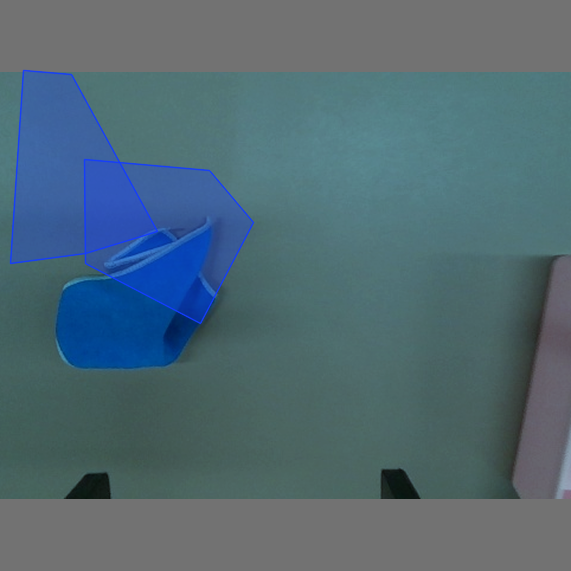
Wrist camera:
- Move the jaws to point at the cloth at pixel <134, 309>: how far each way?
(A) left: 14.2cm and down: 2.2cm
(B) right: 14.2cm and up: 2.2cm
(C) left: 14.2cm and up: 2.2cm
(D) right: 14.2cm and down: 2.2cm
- C
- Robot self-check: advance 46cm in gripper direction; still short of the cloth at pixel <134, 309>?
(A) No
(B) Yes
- A
